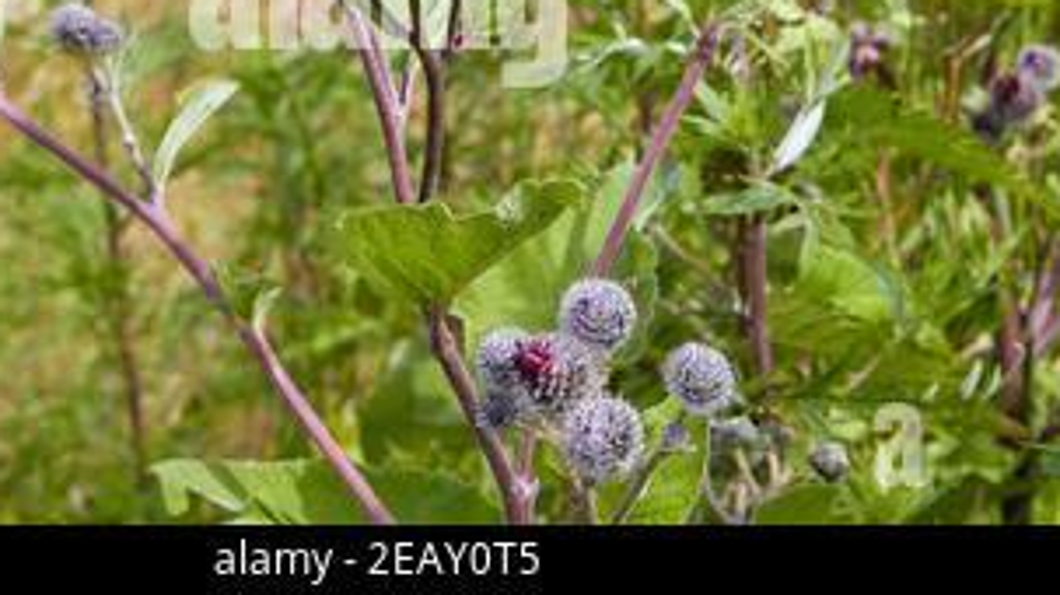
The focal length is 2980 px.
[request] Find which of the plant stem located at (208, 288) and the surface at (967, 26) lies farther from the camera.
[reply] It would be the surface at (967, 26).
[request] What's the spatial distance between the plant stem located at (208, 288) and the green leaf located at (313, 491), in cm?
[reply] Estimated: 10.0 cm.
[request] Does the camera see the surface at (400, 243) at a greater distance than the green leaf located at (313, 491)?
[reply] No
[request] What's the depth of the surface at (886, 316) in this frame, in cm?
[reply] It's roughly 95.8 cm from the lens.
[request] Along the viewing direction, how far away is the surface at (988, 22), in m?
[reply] Approximately 1.124 m.
